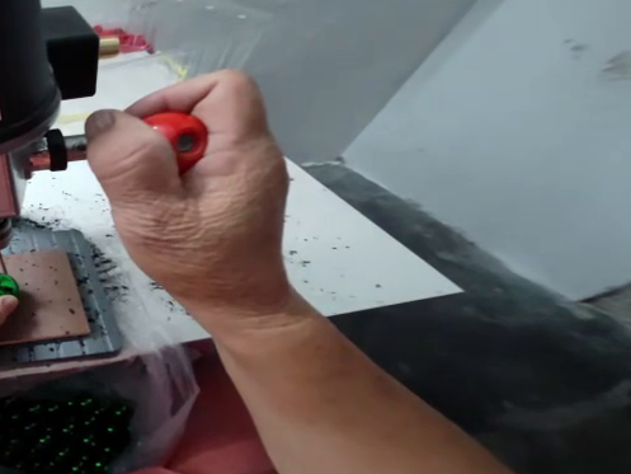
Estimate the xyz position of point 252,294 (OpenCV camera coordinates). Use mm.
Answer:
(-17, 27, 164)

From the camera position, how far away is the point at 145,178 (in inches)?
4.85

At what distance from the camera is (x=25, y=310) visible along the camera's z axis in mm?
283

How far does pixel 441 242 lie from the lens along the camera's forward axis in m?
1.63

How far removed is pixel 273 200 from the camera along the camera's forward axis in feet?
0.51

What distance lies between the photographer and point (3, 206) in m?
0.16

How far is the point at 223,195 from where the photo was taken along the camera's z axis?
142mm

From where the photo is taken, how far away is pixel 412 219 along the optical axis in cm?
168.1

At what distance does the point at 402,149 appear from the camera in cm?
166.4

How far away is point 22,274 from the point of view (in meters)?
0.30
